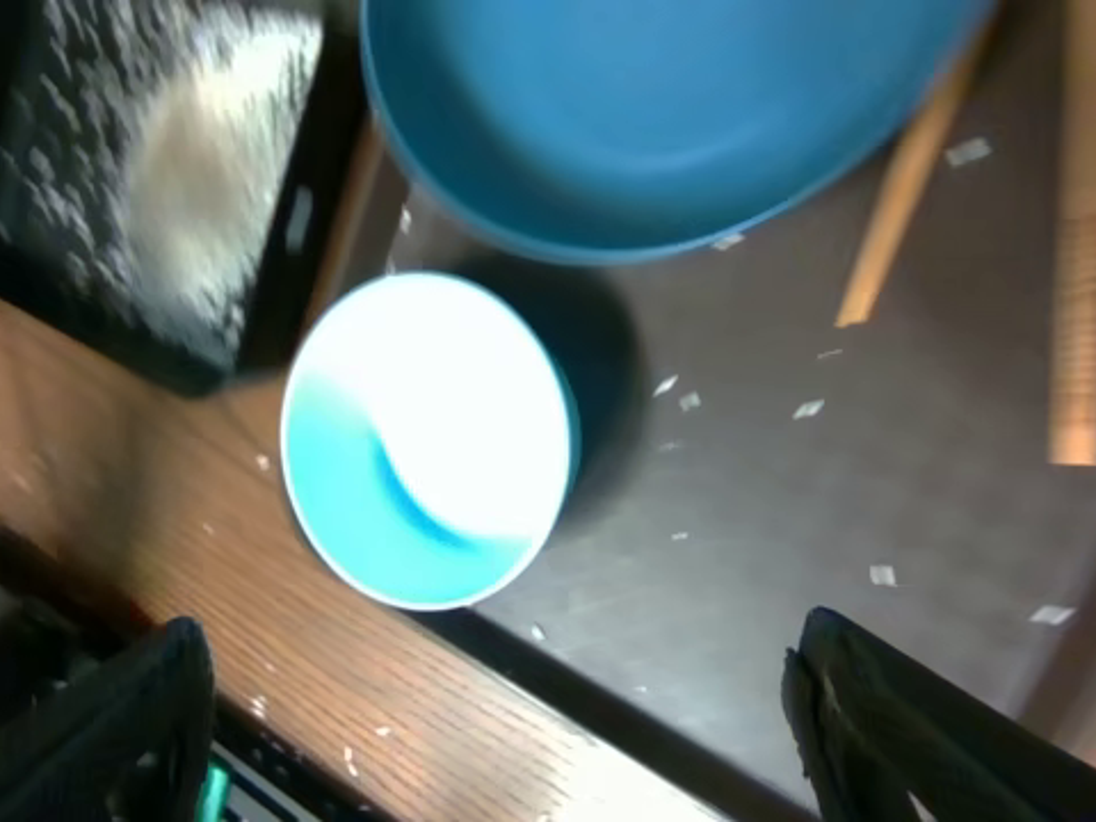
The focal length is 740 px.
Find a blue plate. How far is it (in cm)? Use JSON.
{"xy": [615, 126], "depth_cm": 27.3}
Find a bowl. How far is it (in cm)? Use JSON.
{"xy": [428, 403], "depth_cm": 31.2}
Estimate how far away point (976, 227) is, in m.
0.226
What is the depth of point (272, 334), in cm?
32.5
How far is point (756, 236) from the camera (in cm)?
25.5
